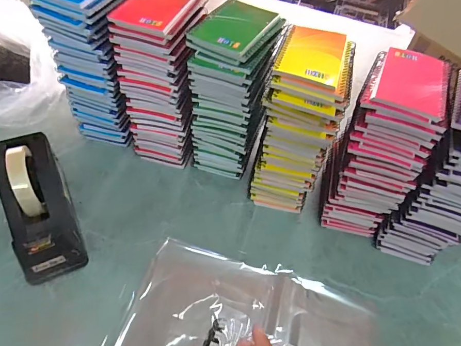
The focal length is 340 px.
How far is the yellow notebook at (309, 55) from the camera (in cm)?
44.2
